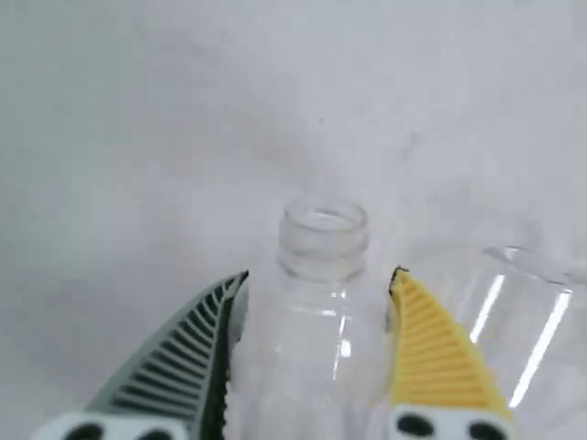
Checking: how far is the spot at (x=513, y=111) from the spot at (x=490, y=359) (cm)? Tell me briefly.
Measured point to point, the spot at (x=513, y=111) and the spot at (x=490, y=359) are 10.1 centimetres apart.
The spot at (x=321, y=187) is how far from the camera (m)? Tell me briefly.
From the viewpoint of this photo, the spot at (x=321, y=187) is 0.161 metres away.
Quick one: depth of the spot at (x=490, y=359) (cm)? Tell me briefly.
The z-distance from the camera to the spot at (x=490, y=359) is 17.5 centimetres.
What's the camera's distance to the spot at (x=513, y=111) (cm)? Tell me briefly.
The spot at (x=513, y=111) sits 14.9 centimetres from the camera.
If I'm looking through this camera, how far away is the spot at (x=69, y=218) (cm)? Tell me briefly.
In this image, the depth of the spot at (x=69, y=218) is roughly 17.0 centimetres.
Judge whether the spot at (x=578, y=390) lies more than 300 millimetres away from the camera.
no
